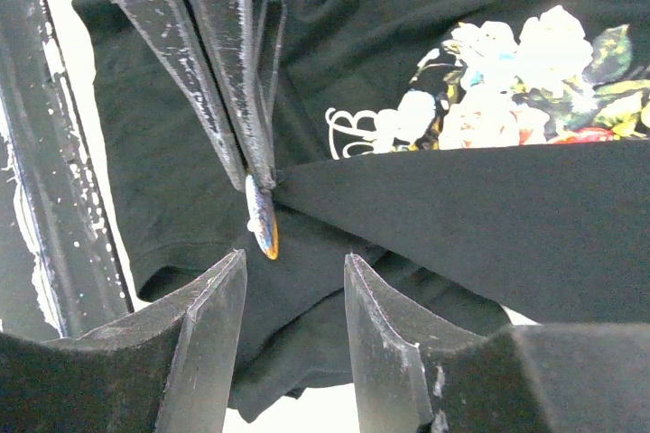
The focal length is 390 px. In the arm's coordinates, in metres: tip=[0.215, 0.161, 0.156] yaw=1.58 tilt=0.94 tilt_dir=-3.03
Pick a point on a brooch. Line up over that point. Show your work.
Brooch: at (261, 221)
Going straight down, the gripper lands at: (325, 253)
Gap right in the picture ≈ -0.012 m
Gap up in the picture ≈ 0.016 m
Picture right, in the arm's axes = (cos(yaw), sin(yaw)) = (cos(1.58), sin(1.58)) = (-0.009, 1.000)
Picture up, in the arm's axes = (-sin(yaw), cos(yaw)) = (-1.000, -0.009)
Move = gap right × picture right + gap up × picture up = -0.012 × (-0.009, 1.000) + 0.016 × (-1.000, -0.009) = (-0.016, -0.012) m
New position = tip + move = (0.215, 0.161) + (-0.016, -0.012) = (0.199, 0.149) m
Length of the move = √((-0.016)² + (-0.012)²) = 0.02000 m
Lined up to begin with (within 0.02 m)? 0.02000 ≥ 0.02, so no
